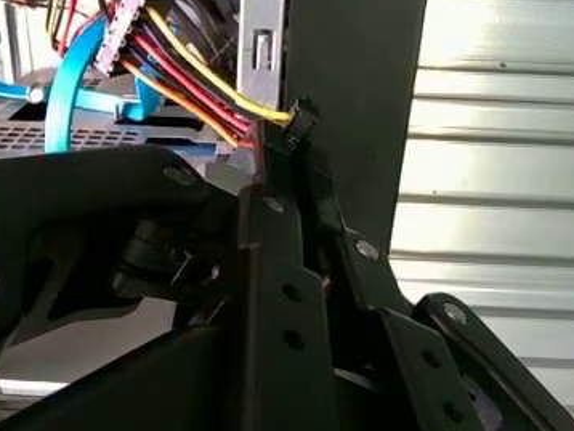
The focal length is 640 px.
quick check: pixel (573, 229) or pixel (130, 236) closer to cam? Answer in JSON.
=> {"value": "pixel (130, 236)"}
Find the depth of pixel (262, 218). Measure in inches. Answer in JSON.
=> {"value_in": 4.5}
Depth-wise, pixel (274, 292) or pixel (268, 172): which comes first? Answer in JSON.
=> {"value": "pixel (274, 292)"}
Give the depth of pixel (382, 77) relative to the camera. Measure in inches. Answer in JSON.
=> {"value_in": 6.8}
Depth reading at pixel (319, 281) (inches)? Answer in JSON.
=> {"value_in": 4.0}
